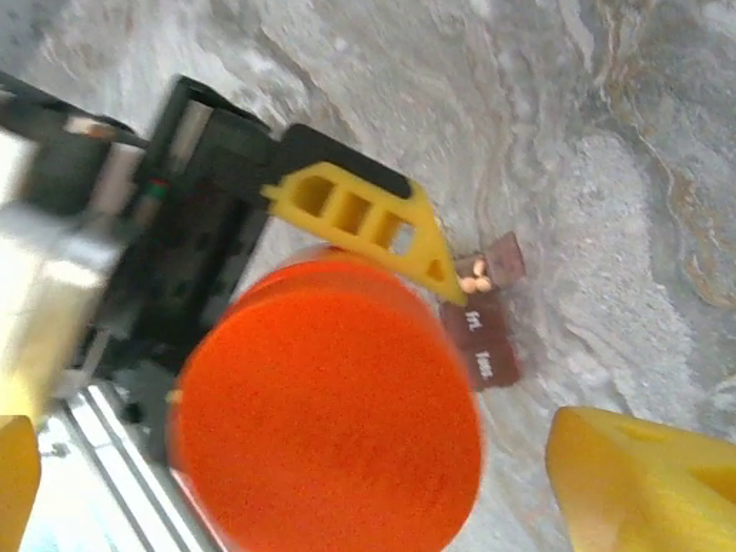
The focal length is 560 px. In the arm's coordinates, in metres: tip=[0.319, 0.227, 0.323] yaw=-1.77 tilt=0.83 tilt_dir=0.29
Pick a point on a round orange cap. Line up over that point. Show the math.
Round orange cap: pixel (328, 434)
Where the gripper would land: (293, 438)
Gap right in the image ≈ 0.008 m
Gap up in the image ≈ 0.002 m
Image right, in the arm's axes = (cos(yaw), sin(yaw)) = (cos(-1.77), sin(-1.77)) = (-0.198, -0.980)
Image up, in the arm's axes = (-sin(yaw), cos(yaw)) = (0.980, -0.198)
Move = gap right × image right + gap up × image up = 0.008 × (-0.198, -0.980) + 0.002 × (0.980, -0.198) = (0.000, -0.008) m
Goal = tip + move = (0.319, 0.227) + (0.000, -0.008) = (0.319, 0.219) m
Length of the move = √(0.000² + (-0.008)²) = 0.008 m
Lined up already (within 0.02 m)? 0.008 < 0.02, so yes
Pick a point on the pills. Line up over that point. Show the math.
Pills: pixel (478, 270)
Where the gripper would land: (293, 438)
Gap right in the image ≈ -0.010 m, ignoring height (the point only appears right of the landing spot because of the viewpoint)
Gap up in the image ≈ 0.079 m
Image right, in the arm's axes = (cos(yaw), sin(yaw)) = (cos(-1.77), sin(-1.77)) = (-0.198, -0.980)
Image up, in the arm's axes = (-sin(yaw), cos(yaw)) = (0.980, -0.198)
Move = gap right × image right + gap up × image up = -0.010 × (-0.198, -0.980) + 0.079 × (0.980, -0.198) = (0.079, -0.006) m
Goal = tip + move = (0.319, 0.227) + (0.079, -0.006) = (0.398, 0.221) m
Length of the move = √(0.079² + (-0.006)²) = 0.079 m
Lined up already (within 0.02 m)? 0.079 ≥ 0.02, so no
